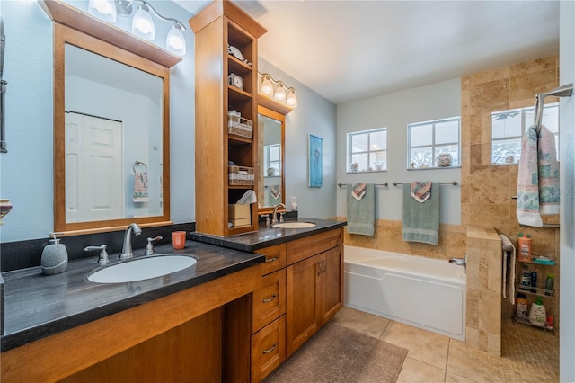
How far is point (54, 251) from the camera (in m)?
0.966
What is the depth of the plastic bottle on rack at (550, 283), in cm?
216.0
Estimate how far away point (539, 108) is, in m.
0.854
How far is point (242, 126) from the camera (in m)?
1.625
